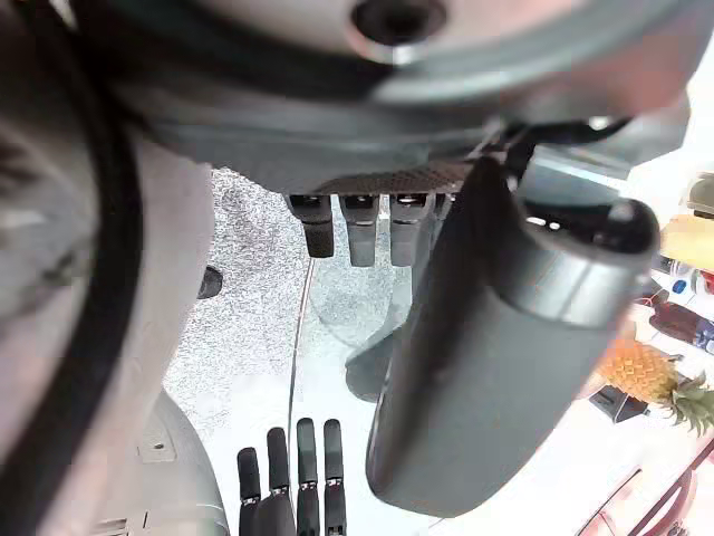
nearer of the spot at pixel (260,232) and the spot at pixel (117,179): the spot at pixel (117,179)
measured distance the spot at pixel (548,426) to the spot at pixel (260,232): 27.1 inches
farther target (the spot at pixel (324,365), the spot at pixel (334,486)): the spot at pixel (324,365)
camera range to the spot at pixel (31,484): 2.4 inches
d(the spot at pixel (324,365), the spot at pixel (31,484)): 23.8 inches
